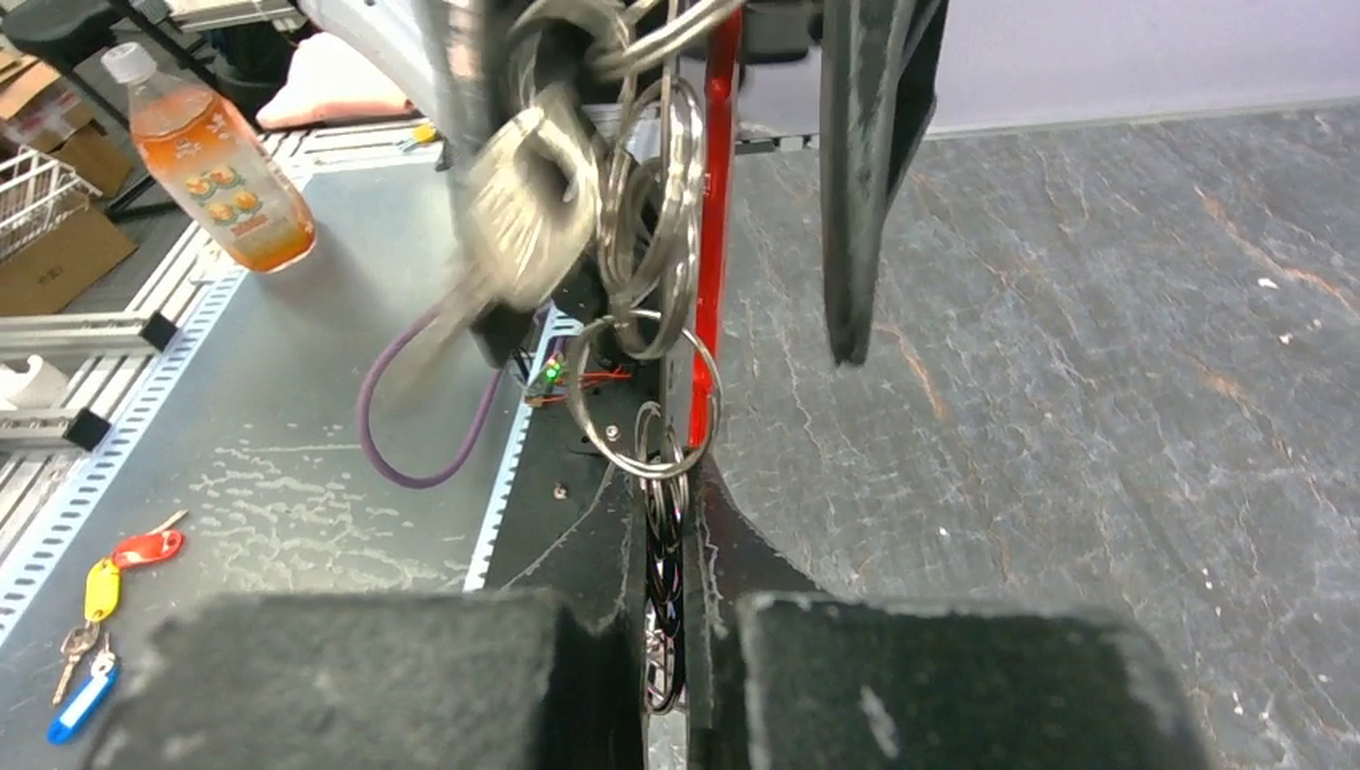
Going by the picture, should the red tag near [143, 549] be shifted right or left to make it less off-centre?
Answer:
right
For someone looking through this camera's viewfinder, is the orange bottle near [210, 164] on their left or right?
Answer:
left
To group a napkin with the orange bottle near [210, 164], which side of the photo, left or right, should it be placed on?
Answer:
left
If the robot collected items in top-down order as shown in the photo, which of the orange bottle near [210, 164] or the red tag near [143, 549] would be collected earlier?
Answer:
the orange bottle
Reading the photo right to left like a line of Arabic text, do you come to the red tag near [143, 549] after or before the photo's centre?
Answer:
after
Working up from the photo's lower edge, would the orange bottle near [210, 164] be met sooner than the red tag near [143, 549]?
Answer:
no
